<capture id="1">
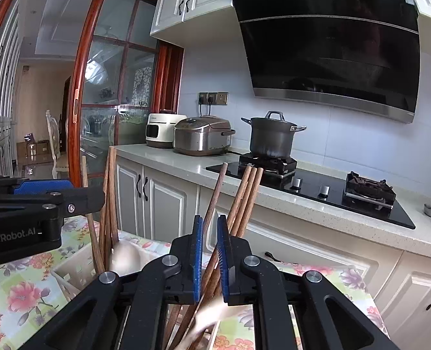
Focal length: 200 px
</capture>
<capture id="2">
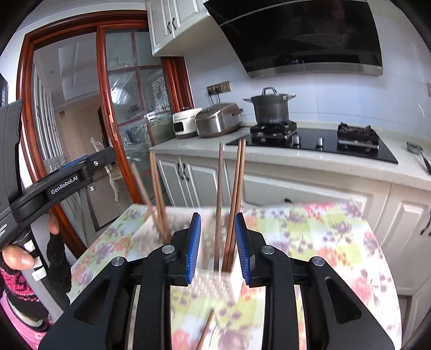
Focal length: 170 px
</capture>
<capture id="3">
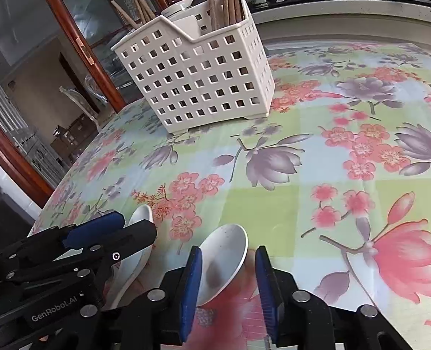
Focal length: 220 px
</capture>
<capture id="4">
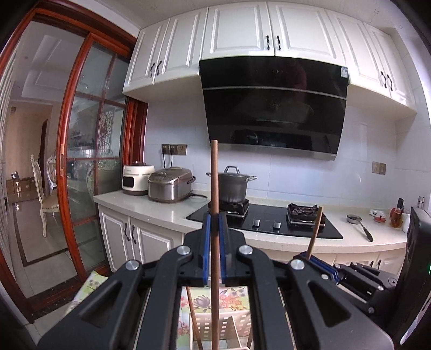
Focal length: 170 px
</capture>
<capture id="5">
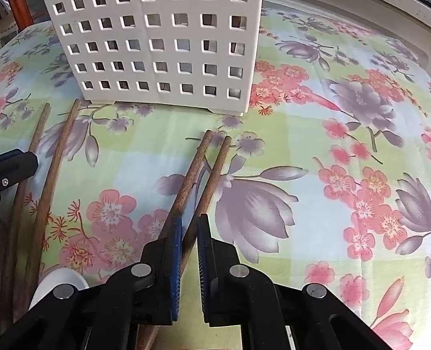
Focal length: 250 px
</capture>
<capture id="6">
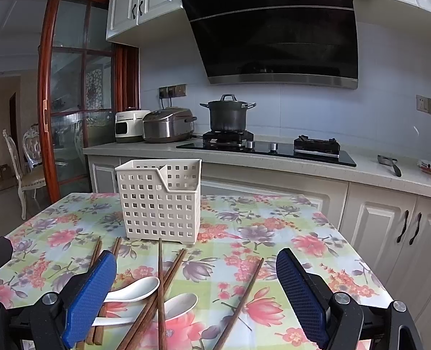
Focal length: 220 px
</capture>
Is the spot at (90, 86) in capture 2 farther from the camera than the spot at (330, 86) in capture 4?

Yes

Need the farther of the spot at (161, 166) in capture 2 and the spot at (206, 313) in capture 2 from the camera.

spot at (161, 166) in capture 2

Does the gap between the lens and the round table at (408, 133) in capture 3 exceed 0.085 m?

Yes

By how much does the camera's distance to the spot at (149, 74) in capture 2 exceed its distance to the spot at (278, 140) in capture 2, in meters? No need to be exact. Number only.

0.55

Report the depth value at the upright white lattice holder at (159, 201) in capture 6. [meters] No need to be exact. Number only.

0.38

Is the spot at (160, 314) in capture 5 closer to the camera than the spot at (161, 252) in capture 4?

Yes

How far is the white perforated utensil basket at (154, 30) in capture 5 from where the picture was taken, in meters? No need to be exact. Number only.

0.13

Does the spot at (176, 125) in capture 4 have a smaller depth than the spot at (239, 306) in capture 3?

No

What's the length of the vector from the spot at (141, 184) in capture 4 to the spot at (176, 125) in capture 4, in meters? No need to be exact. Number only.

0.59

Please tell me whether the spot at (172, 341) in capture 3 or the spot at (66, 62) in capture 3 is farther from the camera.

spot at (66, 62) in capture 3

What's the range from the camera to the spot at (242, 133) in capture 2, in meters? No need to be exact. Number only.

1.04

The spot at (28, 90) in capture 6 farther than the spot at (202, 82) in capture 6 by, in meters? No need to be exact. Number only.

1.78

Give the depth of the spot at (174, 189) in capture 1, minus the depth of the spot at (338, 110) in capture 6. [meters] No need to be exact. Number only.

-0.27

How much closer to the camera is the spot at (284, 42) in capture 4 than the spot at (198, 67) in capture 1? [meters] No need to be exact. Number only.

0.70

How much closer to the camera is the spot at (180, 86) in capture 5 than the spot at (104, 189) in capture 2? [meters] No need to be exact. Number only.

2.91

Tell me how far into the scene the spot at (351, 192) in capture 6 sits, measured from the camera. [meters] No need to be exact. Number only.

0.68

